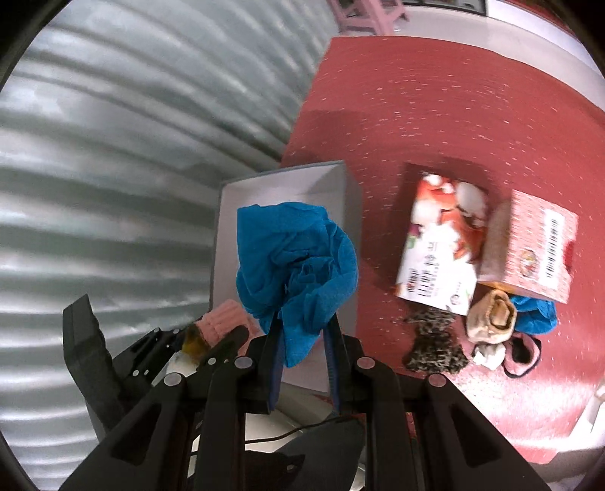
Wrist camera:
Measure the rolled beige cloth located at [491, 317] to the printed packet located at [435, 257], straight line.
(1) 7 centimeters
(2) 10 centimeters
2

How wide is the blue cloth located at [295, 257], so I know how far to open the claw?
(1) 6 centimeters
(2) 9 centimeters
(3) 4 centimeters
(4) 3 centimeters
1

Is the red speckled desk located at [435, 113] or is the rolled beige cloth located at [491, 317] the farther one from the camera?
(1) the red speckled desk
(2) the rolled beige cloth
1

